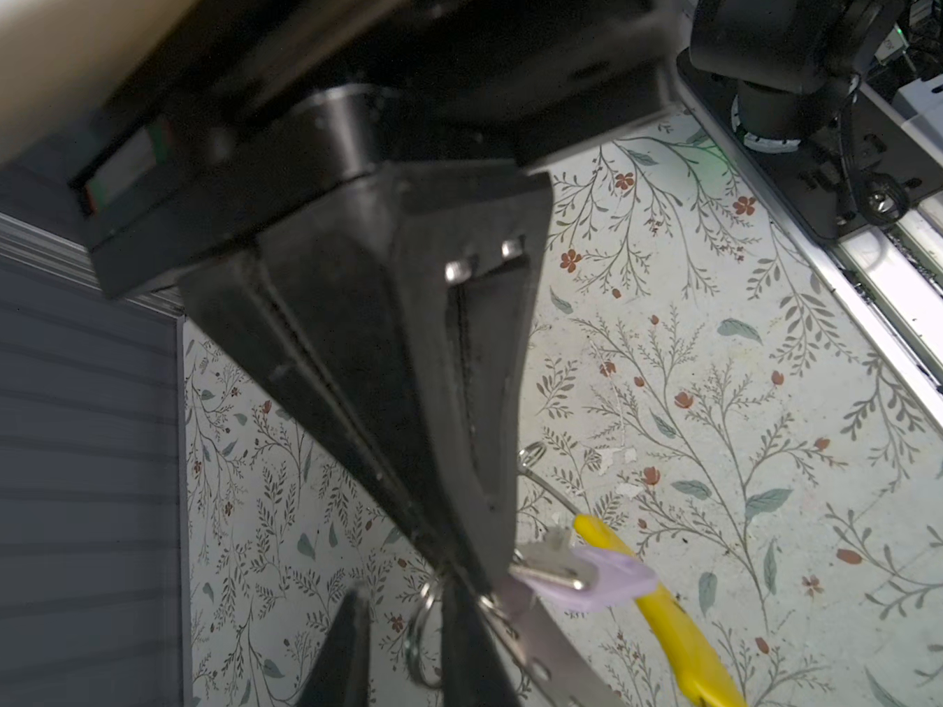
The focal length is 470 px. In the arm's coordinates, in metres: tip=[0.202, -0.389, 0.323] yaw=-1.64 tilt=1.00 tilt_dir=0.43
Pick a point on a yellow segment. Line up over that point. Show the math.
Yellow segment: pixel (707, 686)
Spot straight below the gripper: (661, 552)
Offset right in the picture ≈ 0.046 m
Offset up in the picture ≈ -0.016 m
Picture right, in the arm's axes = (cos(yaw), sin(yaw)) = (cos(-1.64), sin(-1.64)) = (-0.069, -0.998)
Picture up, in the arm's axes = (-sin(yaw), cos(yaw)) = (0.998, -0.069)
Move = offset right × picture right + offset up × picture up = 0.046 × (-0.069, -0.998) + (-0.016) × (0.998, -0.069) = (-0.019, -0.045) m
Target = tip + move = (0.202, -0.389) + (-0.019, -0.045) = (0.183, -0.434) m
Distance to move = √((-0.019)² + (-0.045)²) = 0.049 m
Lined up already (within 0.02 m)? 0.049 ≥ 0.02, so no
